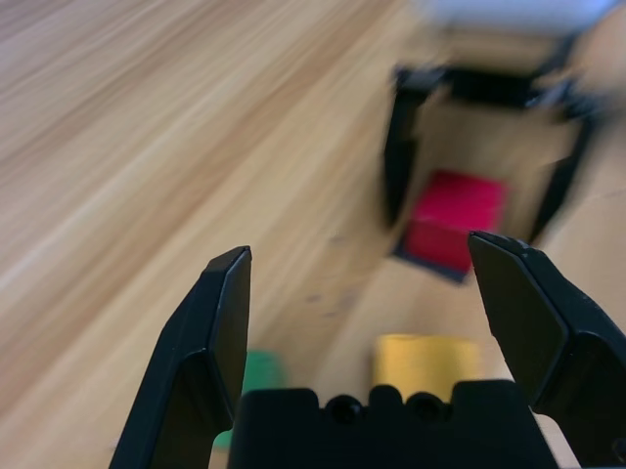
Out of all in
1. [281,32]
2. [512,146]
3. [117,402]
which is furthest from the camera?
[281,32]

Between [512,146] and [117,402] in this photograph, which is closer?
[117,402]

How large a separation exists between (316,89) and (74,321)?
263mm

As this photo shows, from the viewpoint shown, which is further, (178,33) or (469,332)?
(178,33)

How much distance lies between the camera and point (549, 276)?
0.088m

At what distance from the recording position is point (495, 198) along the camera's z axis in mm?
221

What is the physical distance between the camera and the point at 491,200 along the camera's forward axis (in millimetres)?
221

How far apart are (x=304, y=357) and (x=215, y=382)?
140mm

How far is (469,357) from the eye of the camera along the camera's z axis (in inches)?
6.60

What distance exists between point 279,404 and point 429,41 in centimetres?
38.9

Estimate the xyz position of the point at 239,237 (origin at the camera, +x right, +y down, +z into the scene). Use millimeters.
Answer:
(-51, 1, 267)

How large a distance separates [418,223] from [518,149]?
0.392ft

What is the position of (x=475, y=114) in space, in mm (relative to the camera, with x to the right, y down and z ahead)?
(129, -97, 305)

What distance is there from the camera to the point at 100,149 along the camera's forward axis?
0.333 metres

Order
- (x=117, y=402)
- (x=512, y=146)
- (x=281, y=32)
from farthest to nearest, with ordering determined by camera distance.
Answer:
(x=281, y=32)
(x=512, y=146)
(x=117, y=402)

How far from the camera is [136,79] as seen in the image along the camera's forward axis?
0.381m

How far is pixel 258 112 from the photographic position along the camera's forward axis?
33.9cm

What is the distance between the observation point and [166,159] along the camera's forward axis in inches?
12.57

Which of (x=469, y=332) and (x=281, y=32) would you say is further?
(x=281, y=32)

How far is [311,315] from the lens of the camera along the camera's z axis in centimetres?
22.9

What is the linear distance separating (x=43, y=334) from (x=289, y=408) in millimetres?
244

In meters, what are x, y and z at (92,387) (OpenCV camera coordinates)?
(-0.125, 0.086, 0.217)

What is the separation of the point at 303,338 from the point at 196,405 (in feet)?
0.477
